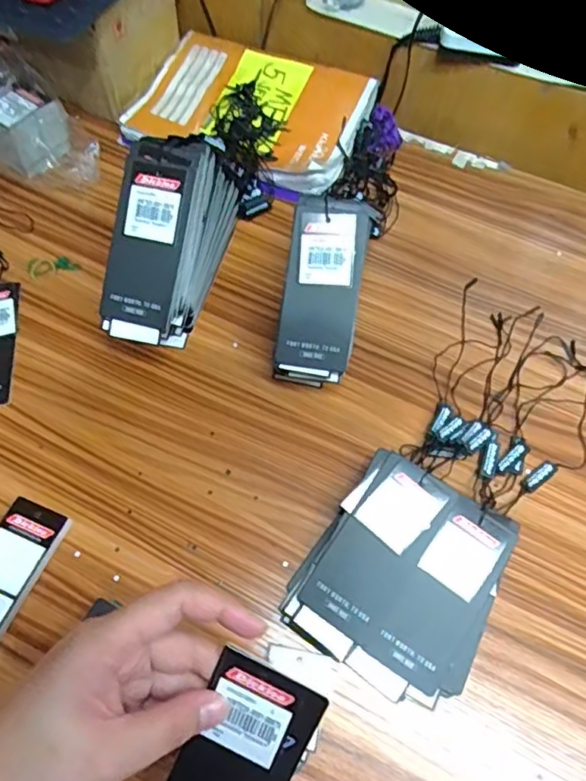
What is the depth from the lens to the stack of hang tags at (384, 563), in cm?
35.4
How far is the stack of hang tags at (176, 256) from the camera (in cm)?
42.0
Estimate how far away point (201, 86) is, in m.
0.528
